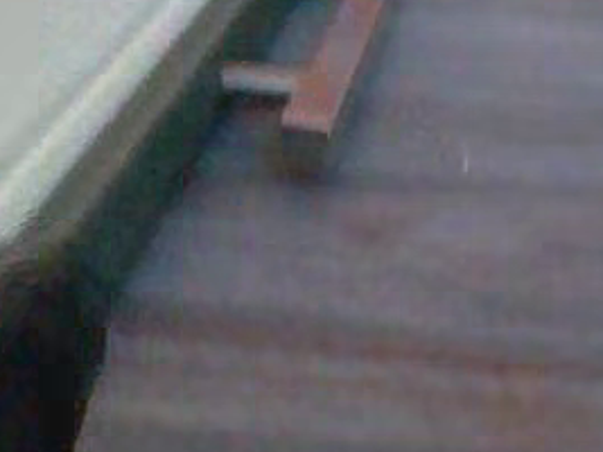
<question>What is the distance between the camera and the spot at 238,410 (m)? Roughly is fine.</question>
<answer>0.15</answer>
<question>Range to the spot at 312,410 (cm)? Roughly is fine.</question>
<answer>15</answer>
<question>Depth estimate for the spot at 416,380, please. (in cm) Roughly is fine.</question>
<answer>16</answer>
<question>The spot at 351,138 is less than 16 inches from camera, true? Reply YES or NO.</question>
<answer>YES</answer>
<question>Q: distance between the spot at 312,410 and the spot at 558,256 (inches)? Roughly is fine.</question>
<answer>3</answer>
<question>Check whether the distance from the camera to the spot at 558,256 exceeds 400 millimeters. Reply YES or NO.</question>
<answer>NO</answer>
